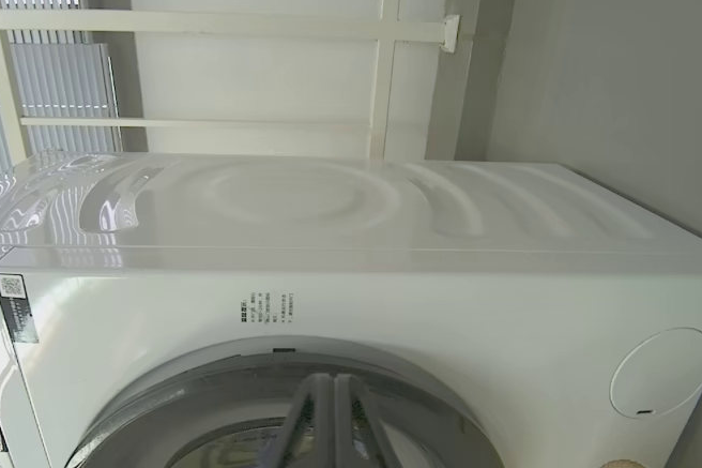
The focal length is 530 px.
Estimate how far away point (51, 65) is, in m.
1.047
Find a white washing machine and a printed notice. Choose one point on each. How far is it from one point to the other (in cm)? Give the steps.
White washing machine: pixel (116, 301), depth ≈ 43.6 cm
Printed notice: pixel (268, 306), depth ≈ 44.7 cm
Difference across the image ≈ 12.5 cm
Depth difference = 44.7 - 43.6 = 1.1 cm
Straight-line distance = √(difference across the image² + depth difference²) = √(12.5² + 1.1²) = 12.5 cm
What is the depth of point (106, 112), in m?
1.088
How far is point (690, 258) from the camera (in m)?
0.481
